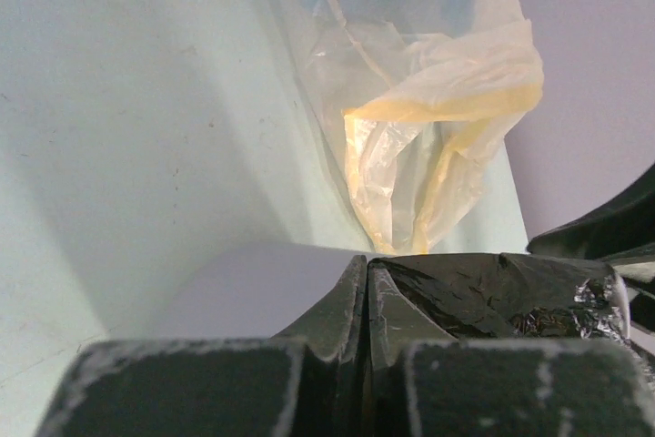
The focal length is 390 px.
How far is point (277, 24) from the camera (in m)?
0.43
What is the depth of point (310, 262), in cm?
43.6
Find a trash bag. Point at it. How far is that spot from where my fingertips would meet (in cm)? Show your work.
Where the fingertips would meet: pixel (367, 266), depth ≈ 14.9 cm
Trash bag: pixel (421, 72), depth ≈ 42.1 cm
Forward = object depth - fingertip depth = 42.1 - 14.9 = 27.2 cm
Right of the fingertips ≈ 5.6 cm
Down from the fingertips ≈ -17.7 cm
Total distance = √(forward² + right² + down²) = √(27.2² + 5.6² + (-17.7)²) = 32.9 cm
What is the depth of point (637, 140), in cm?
65.9
